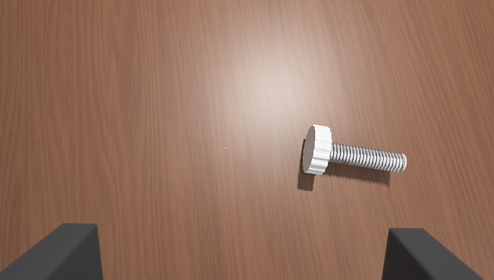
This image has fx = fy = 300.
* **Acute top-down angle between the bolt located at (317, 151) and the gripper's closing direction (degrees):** 8
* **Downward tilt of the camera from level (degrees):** 77
